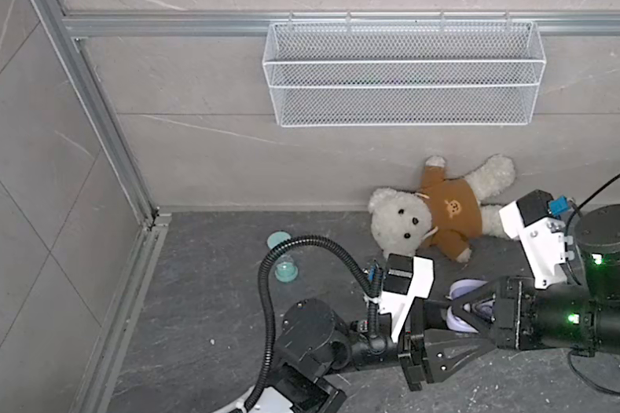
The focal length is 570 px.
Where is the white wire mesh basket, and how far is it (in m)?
(308, 69), 0.919 m
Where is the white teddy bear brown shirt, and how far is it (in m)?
(402, 222), 1.089 m
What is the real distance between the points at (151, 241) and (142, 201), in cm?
8.8
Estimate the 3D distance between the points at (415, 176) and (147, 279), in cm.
57.7
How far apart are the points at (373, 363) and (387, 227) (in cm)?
50.1
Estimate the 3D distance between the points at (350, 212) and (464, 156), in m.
0.27
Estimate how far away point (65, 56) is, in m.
0.95
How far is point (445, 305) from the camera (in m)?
0.63
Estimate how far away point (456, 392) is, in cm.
96.6
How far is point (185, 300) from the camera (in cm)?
109.8
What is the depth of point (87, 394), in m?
1.01
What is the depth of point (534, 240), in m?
0.54
